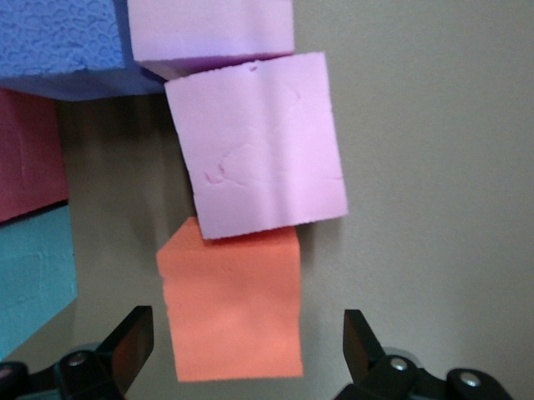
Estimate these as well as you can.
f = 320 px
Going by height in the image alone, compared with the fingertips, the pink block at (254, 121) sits higher.
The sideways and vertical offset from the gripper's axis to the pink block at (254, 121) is 0.005 m to the right and 0.096 m up.
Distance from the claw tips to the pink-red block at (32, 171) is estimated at 0.132 m.
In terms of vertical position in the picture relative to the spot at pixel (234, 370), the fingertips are further up.
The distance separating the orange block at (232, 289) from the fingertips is 0.044 m.
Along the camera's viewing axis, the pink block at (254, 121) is 0.119 m out.
